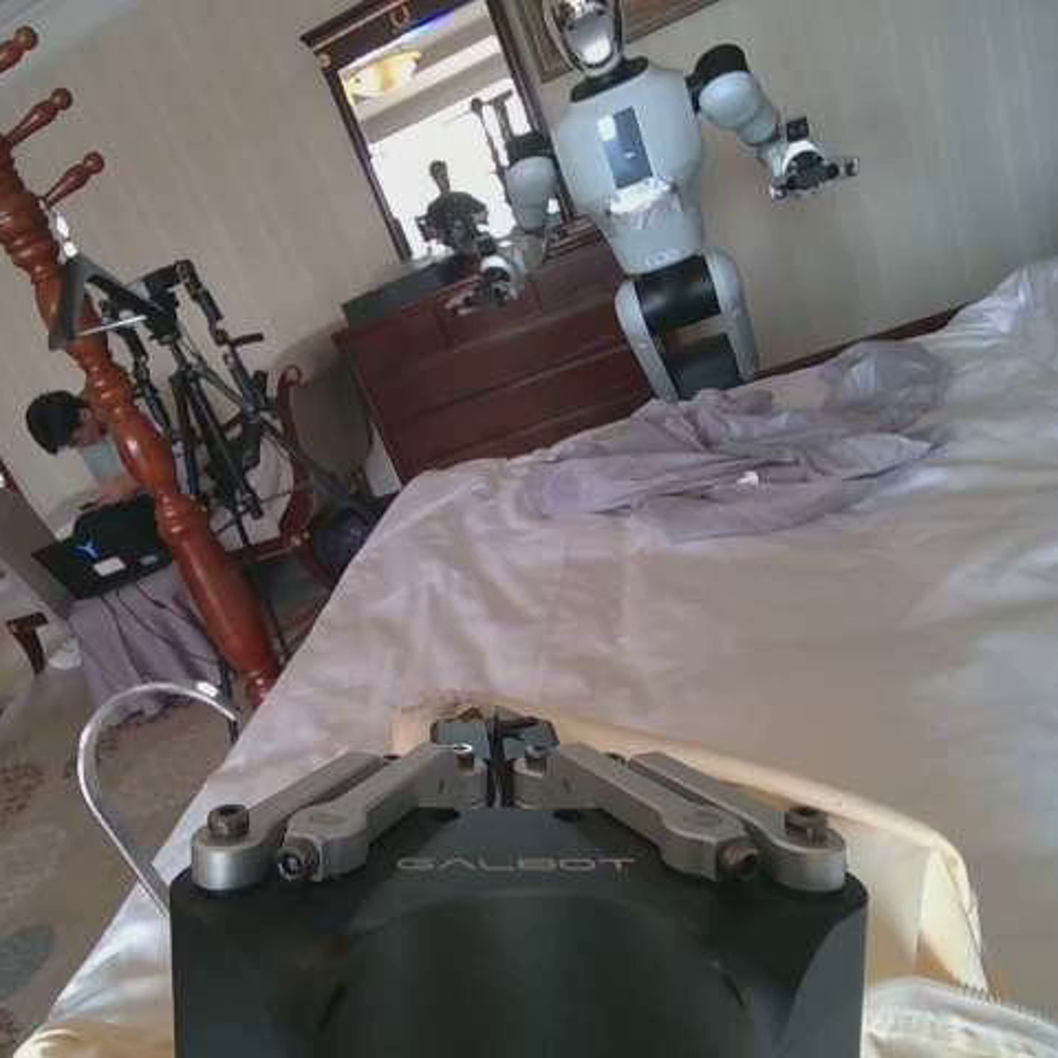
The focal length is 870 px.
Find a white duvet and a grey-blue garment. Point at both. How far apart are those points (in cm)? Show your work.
White duvet: at (935, 651), depth: about 70.4 cm
Grey-blue garment: at (715, 463), depth: about 118.8 cm
Offset across the image: about 19.6 cm
Depth offset = 118.8 - 70.4 = 48.4 cm
Straight-line distance = sqrt(offset across the image^2 + depth offset^2) = sqrt(19.6^2 + 48.4^2) = 52.2 cm
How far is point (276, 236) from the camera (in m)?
3.584
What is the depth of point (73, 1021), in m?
0.693
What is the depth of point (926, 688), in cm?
66.9
